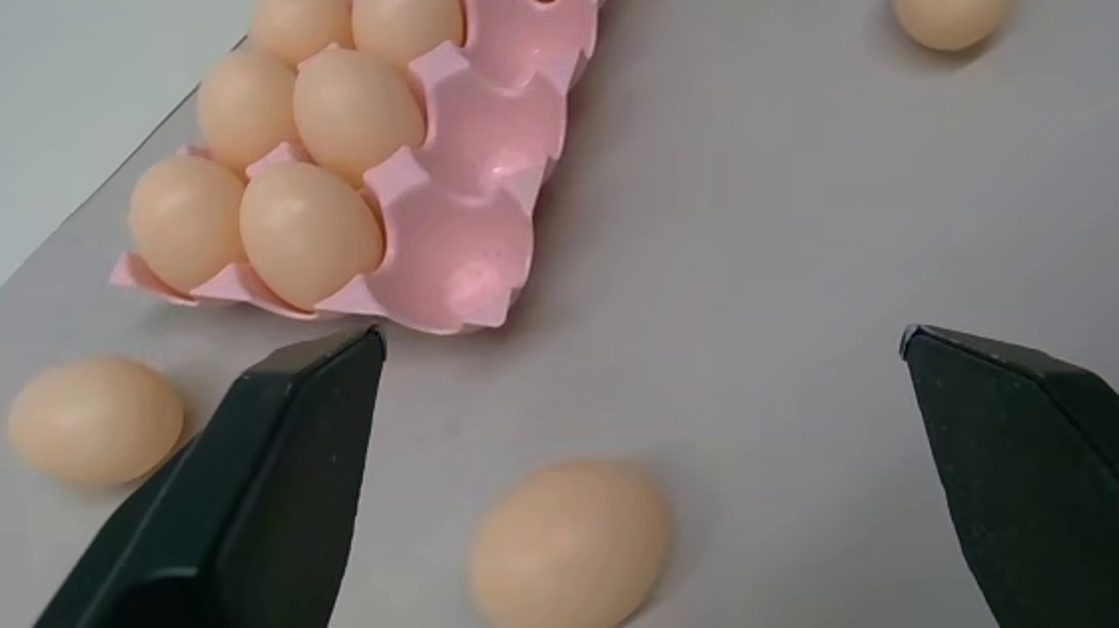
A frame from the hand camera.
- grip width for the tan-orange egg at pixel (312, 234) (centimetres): 3.6
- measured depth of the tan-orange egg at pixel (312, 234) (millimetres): 222
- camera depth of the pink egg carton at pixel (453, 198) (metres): 0.237
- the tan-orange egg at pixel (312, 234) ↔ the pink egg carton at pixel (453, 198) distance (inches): 1.7
